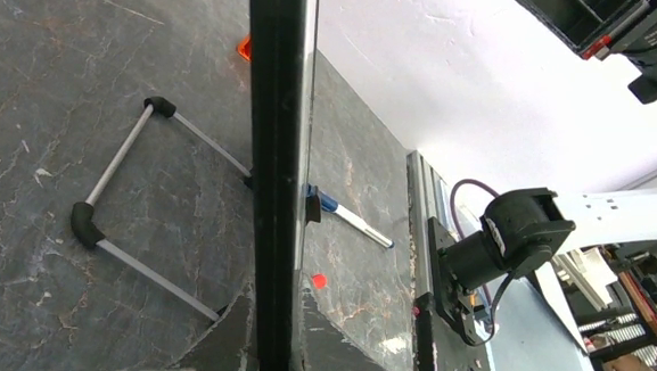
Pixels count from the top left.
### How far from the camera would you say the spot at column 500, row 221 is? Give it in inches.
About 23.1 in.

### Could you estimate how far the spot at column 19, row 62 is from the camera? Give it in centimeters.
About 28.2 cm.

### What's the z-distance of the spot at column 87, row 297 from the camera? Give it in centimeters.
About 22.9 cm.

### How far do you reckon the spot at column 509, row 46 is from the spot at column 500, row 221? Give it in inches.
About 13.4 in.

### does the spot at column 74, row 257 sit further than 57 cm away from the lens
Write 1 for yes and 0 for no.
0

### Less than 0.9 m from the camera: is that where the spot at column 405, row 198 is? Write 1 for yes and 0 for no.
1

